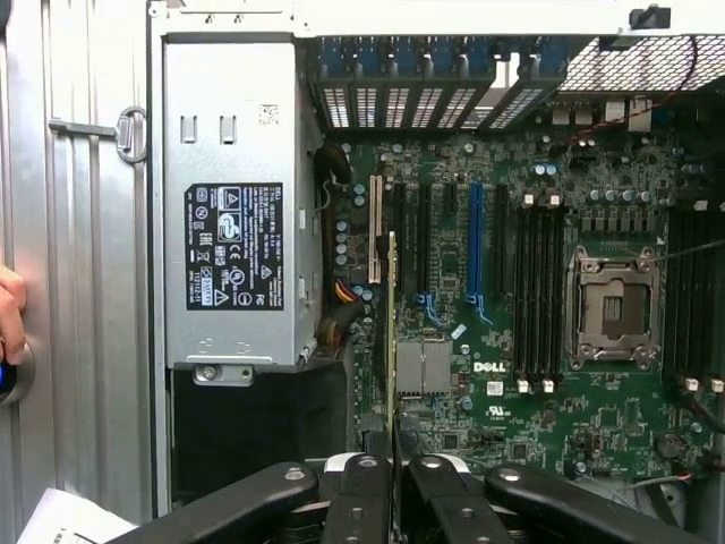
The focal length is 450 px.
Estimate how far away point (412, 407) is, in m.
0.37
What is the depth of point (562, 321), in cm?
36.6
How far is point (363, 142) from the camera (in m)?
0.37
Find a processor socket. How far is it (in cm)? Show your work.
Position in the image: (613, 297)
Edge pixels: (613, 258), (613, 359)
Size in pixels = 359 - 258 = 101 px
Physical size ≈ 8.3 cm
Distance = focal length × physical size / size in pixels = 450 × 8.3 / 101 = 37.0 cm
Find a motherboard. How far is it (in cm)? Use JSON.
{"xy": [557, 297], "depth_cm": 36.4}
